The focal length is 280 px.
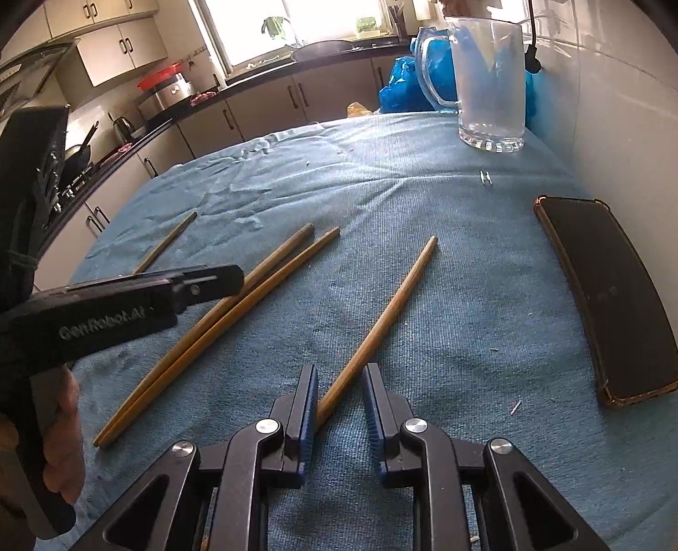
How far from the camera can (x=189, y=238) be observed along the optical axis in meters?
0.253

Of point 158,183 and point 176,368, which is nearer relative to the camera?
point 176,368

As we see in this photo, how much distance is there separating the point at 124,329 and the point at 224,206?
0.755ft

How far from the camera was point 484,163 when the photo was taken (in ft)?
0.751

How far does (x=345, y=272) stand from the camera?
0.172m

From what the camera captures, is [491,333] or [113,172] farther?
[113,172]

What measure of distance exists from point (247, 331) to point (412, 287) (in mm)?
100

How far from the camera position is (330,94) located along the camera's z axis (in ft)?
3.643

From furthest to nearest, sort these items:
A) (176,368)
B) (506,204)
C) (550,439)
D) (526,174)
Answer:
(526,174) → (506,204) → (176,368) → (550,439)

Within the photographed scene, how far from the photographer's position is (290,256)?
0.635ft

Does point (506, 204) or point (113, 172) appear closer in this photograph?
point (506, 204)

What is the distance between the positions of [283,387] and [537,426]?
12.5 cm

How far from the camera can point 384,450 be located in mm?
67

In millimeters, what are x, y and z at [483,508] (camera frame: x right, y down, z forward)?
(39, 60, 47)

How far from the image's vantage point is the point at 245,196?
27.6 centimetres

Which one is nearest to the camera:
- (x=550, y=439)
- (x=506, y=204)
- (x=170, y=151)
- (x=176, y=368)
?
(x=550, y=439)

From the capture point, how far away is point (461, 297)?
142 mm

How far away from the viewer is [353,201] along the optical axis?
0.221m

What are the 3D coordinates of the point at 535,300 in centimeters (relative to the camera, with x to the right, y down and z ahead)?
(11.0, 1.1, 12.9)

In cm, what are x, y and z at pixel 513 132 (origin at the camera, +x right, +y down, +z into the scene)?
(18.6, -15.9, 22.9)

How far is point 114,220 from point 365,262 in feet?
1.664

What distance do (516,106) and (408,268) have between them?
0.228m

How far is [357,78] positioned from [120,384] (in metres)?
1.338
